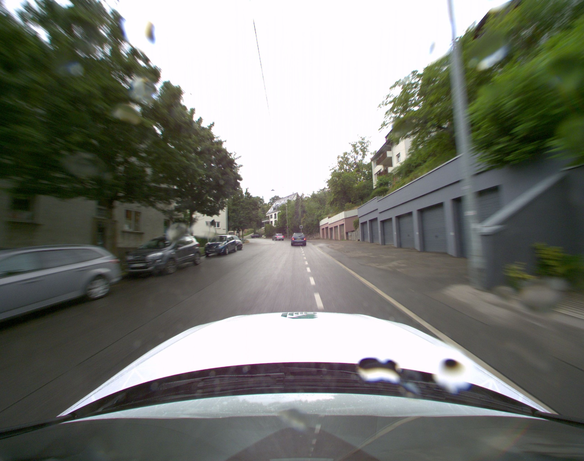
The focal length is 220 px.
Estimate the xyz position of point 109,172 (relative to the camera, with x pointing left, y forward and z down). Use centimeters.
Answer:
(843, 988, -253)

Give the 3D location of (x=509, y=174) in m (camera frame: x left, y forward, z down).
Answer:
(-7.28, 7.45, -1.86)

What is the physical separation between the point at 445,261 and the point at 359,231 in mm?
17184

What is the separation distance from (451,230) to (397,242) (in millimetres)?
5782

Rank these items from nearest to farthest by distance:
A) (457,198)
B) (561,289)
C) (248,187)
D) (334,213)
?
(561,289)
(457,198)
(334,213)
(248,187)

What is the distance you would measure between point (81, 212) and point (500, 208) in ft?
59.5

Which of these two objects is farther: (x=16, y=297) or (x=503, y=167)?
(x=503, y=167)

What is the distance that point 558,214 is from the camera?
18.5ft

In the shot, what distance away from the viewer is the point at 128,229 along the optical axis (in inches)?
606

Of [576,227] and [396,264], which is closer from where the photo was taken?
[576,227]

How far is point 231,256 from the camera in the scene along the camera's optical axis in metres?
14.6

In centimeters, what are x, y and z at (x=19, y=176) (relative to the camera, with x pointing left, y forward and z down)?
(963, 759, -180)

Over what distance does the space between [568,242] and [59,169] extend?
51.9ft

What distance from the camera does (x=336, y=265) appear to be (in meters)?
9.58

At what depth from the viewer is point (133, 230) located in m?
15.7

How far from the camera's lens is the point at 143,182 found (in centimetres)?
1020

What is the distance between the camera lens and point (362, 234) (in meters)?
24.9

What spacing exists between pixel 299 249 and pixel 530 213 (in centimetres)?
1407

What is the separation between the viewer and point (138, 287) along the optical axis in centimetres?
675

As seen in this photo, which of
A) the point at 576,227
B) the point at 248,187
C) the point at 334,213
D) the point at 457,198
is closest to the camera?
the point at 576,227

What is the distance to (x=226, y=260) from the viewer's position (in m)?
12.4

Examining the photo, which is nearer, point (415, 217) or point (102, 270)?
point (102, 270)

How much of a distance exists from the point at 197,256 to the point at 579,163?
14.1 metres
